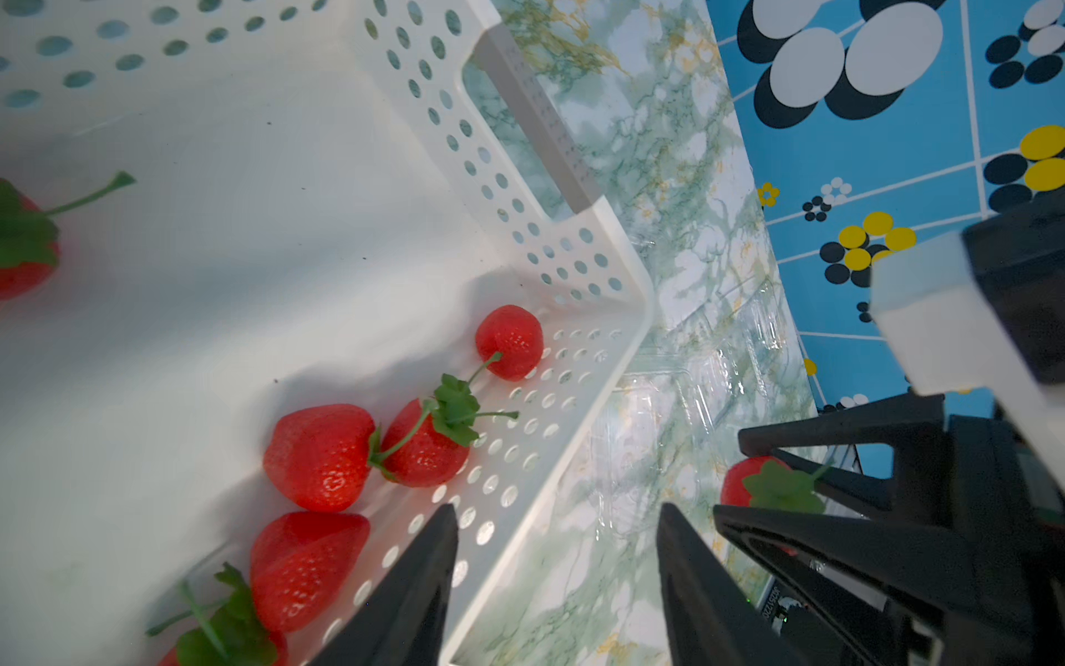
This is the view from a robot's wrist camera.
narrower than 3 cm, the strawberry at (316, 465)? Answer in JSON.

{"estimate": false}

